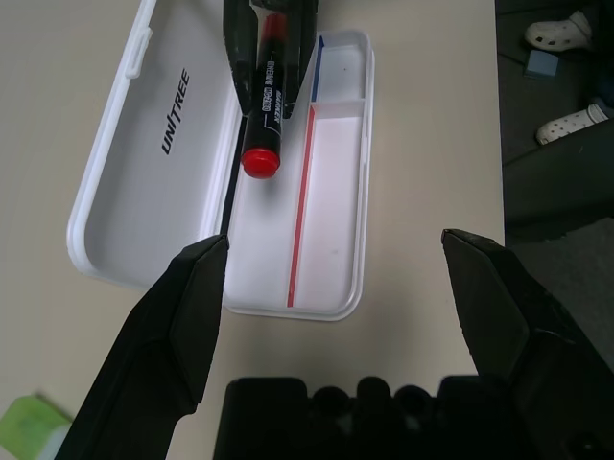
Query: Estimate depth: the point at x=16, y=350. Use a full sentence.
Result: The range from the camera to the point at x=16, y=350 is 23.6 cm.
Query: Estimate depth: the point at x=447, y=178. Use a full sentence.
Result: The range from the camera to the point at x=447, y=178 is 22.7 cm.
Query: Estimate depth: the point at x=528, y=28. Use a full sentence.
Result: The range from the camera to the point at x=528, y=28 is 105.3 cm.
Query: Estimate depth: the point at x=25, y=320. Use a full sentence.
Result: The range from the camera to the point at x=25, y=320 is 24.3 cm.
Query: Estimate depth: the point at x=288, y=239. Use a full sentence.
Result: The range from the camera to the point at x=288, y=239 is 22.8 cm.
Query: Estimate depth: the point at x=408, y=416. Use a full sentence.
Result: The range from the camera to the point at x=408, y=416 is 6.4 cm.
